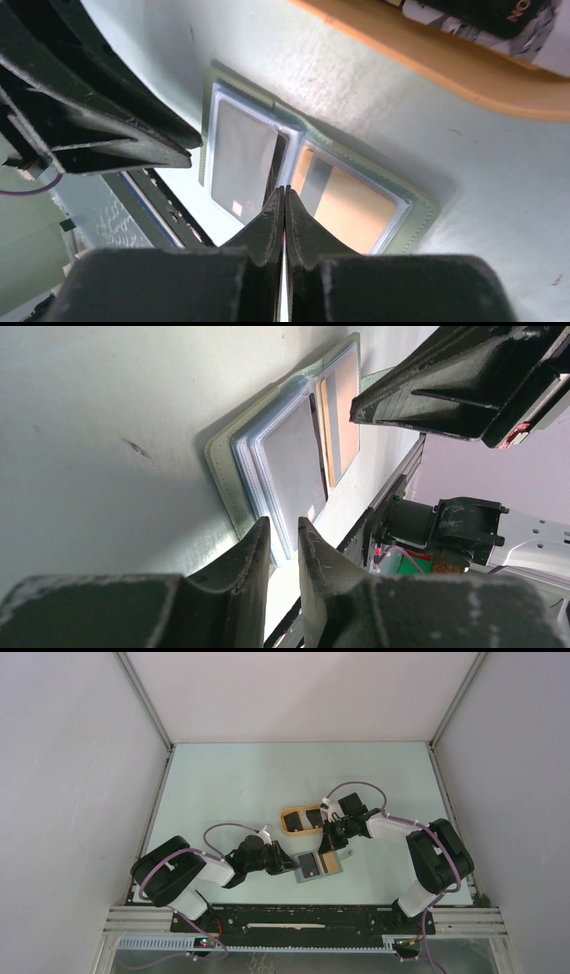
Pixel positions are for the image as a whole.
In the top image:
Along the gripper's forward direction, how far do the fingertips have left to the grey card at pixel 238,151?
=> approx. 0.044 metres
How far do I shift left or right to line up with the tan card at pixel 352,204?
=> 0.035 metres to the right
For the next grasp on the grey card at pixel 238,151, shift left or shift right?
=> left
